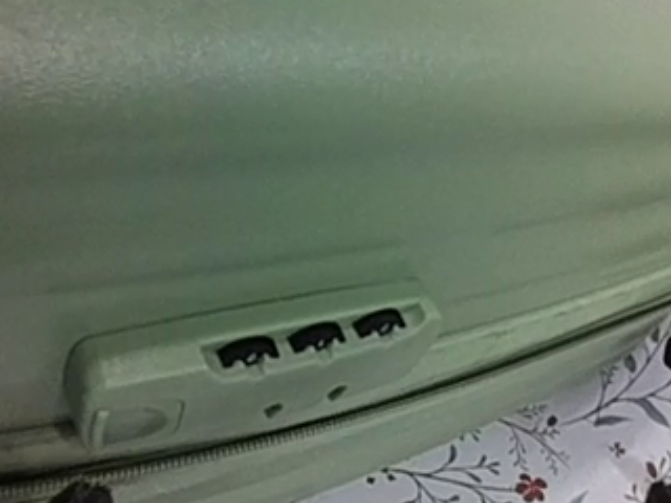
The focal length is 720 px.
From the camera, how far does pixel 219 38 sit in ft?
0.353

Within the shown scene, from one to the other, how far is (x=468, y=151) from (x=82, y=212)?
3.10 inches

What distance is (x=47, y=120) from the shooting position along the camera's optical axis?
0.098 meters

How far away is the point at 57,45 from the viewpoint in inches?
3.74

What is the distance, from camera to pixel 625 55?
0.163m

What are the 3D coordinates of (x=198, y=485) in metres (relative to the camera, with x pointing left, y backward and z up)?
(0.038, -0.190, -0.065)

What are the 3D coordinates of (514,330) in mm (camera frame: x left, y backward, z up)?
(-57, -223, -26)

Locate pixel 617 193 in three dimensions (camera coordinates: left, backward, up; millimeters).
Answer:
(-82, -196, 16)

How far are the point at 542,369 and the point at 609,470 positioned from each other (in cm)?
14.4

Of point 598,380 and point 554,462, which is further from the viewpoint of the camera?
point 598,380

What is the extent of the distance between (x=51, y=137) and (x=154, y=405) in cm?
5.9

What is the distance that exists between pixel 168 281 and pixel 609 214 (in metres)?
0.135

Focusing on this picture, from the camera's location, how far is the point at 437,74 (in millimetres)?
129

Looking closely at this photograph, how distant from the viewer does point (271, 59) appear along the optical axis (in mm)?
113

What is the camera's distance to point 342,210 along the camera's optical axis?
140mm

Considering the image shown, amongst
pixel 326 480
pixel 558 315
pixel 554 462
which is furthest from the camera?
pixel 554 462

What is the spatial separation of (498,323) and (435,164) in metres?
0.086

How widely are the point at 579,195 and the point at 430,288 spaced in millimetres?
50

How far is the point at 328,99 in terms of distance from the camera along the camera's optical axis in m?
0.120

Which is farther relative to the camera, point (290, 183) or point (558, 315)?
point (558, 315)

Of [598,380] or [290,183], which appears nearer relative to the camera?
[290,183]

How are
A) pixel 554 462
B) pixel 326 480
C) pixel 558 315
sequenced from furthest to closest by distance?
pixel 554 462, pixel 326 480, pixel 558 315

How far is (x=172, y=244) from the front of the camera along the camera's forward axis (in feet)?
0.408
